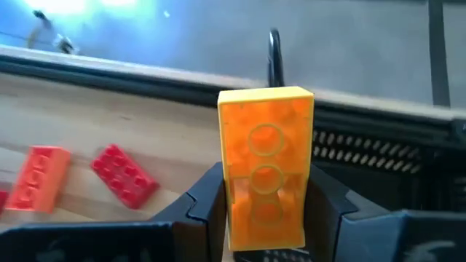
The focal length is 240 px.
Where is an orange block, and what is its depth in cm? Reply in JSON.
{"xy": [33, 196], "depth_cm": 22.8}
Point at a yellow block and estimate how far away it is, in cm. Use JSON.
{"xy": [266, 115], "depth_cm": 7.8}
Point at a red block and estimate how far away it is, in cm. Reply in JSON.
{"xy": [132, 184], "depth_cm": 22.2}
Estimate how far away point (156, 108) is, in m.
0.280
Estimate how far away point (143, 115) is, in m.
0.278
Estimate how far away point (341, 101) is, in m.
0.229
